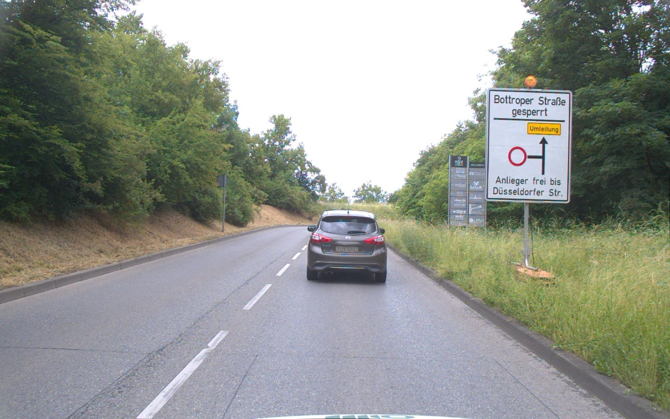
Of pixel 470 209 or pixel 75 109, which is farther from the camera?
pixel 470 209

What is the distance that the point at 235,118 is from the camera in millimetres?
44558

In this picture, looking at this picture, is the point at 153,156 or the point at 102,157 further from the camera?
the point at 153,156

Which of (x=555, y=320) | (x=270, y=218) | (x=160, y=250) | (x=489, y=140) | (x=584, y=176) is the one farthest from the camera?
(x=270, y=218)

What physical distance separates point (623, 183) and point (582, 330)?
60.3 ft

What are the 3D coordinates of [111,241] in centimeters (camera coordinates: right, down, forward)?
(-717, 106, 1765)

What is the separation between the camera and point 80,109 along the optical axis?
15.9 m

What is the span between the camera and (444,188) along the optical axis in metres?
24.6

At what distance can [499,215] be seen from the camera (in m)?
23.2

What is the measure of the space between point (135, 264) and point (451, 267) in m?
7.65

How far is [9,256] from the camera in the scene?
12.3 metres

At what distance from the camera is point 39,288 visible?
372 inches

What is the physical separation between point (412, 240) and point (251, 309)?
9.62 meters

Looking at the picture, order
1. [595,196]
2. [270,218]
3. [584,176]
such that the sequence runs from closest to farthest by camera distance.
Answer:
1. [584,176]
2. [595,196]
3. [270,218]

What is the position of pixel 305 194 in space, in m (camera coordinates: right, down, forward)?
(-3.98, -1.27, 63.86)

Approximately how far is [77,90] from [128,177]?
11.7 feet

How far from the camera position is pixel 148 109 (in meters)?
25.6

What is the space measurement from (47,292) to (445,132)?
32295mm

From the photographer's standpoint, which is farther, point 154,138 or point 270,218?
point 270,218

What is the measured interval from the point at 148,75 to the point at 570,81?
17861mm

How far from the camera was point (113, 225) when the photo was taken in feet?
62.8

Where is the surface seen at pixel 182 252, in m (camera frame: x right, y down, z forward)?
(-5.06, 1.40, 18.05)

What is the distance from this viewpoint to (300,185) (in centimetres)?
7258
